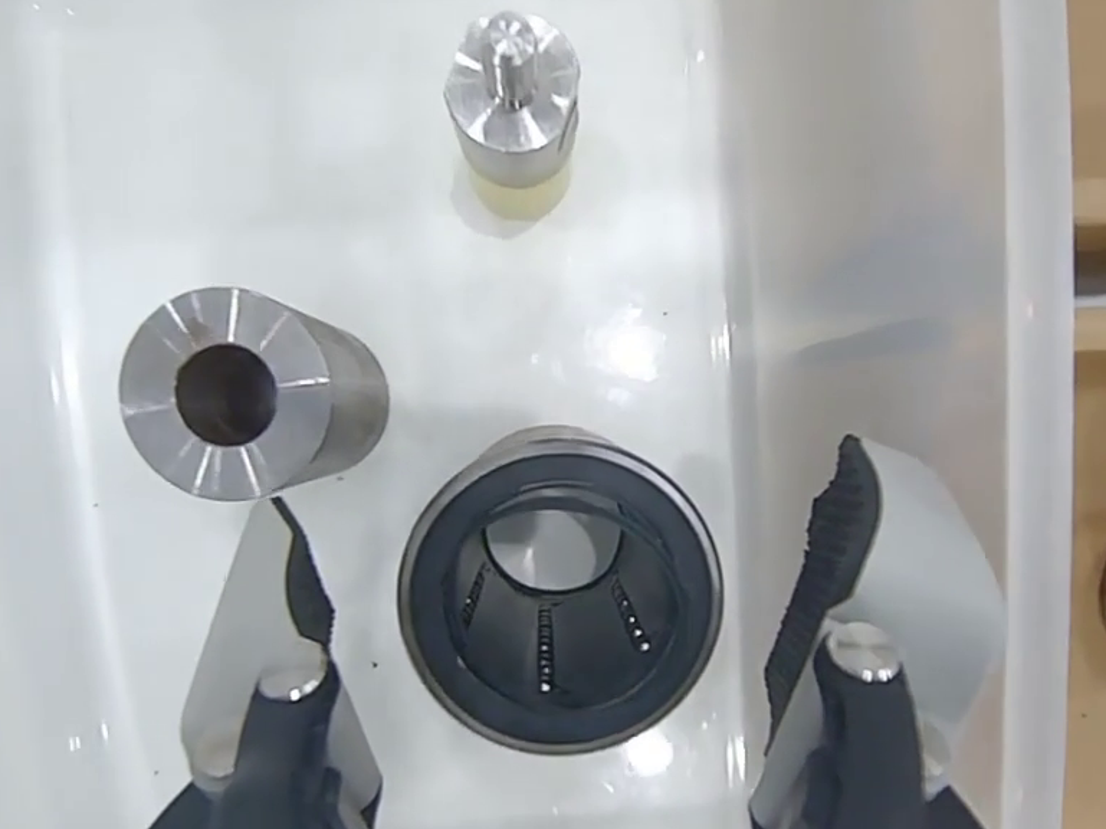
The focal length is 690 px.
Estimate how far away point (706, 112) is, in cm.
16.8
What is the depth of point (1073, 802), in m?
0.196
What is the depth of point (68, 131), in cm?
16.0
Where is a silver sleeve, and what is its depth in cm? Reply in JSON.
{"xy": [250, 418], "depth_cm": 12.7}
